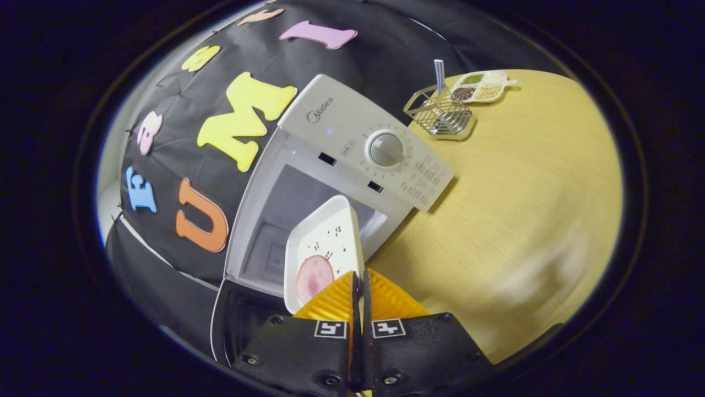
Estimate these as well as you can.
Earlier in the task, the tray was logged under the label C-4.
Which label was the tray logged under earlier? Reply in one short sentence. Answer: The tray was logged under the label C-4.
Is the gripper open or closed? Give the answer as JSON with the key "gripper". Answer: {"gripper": "closed"}
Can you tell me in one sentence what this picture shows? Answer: A gripper with orange fingers holds a white tray with a pink round item on it in front of a white microwave on a light wooden table, with colourful letters on a black backdrop, and a wire basket and a divided dish nearby.
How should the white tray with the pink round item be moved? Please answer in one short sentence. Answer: Keep it level and move it slowly so nothing slides off.
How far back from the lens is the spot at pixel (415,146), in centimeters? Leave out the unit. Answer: 19.7
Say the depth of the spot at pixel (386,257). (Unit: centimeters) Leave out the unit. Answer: 29.5
